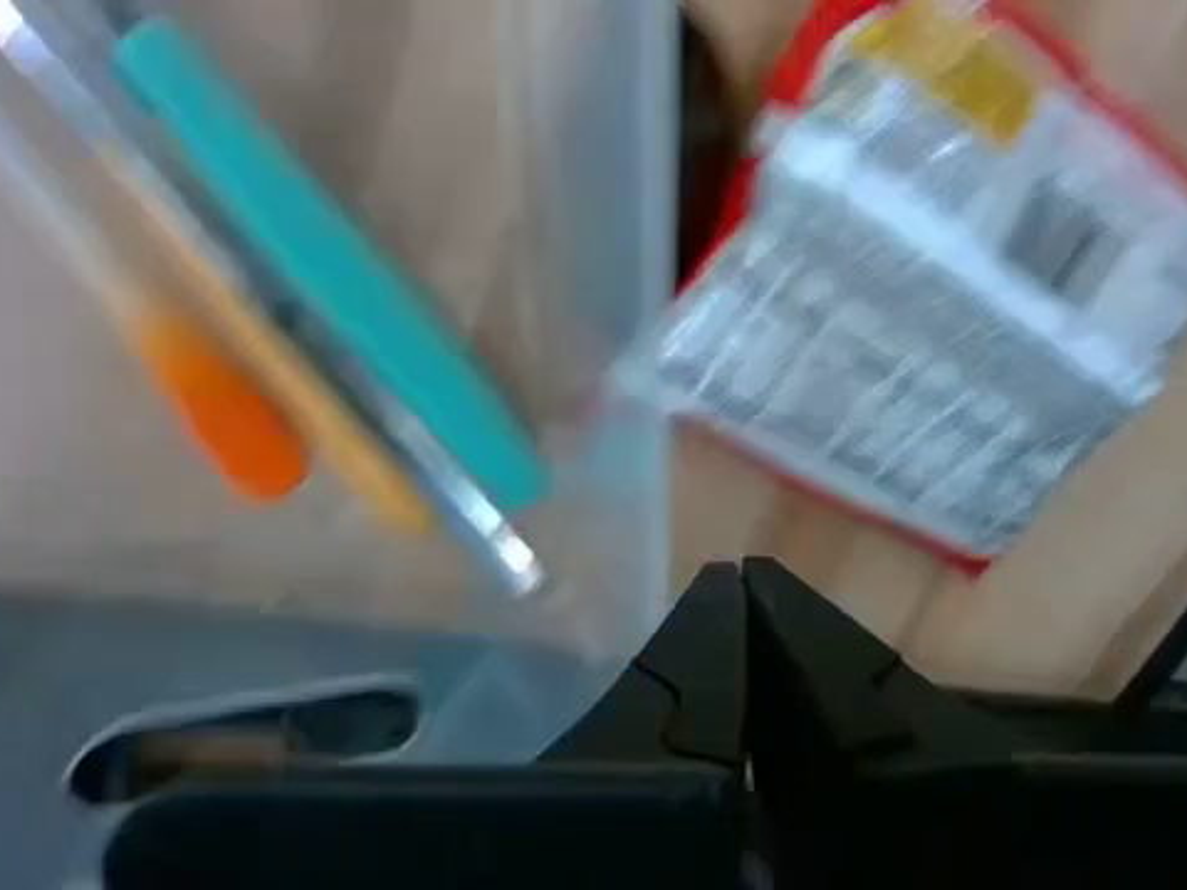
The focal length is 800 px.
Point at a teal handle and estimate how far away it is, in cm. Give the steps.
Position in the image: (344, 280)
Edges: (297, 298), (365, 237)
Apparent size = sqrt((365 - 297)^2 + (298 - 237)^2) = 91 px
Real size ≈ 1.6 cm
Depth = focal length * real size / apparent size = 800 * 1.6 / 91 = 14.1 cm
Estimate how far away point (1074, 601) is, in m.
0.276
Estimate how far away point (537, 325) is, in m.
0.178
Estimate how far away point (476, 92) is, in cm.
15.2
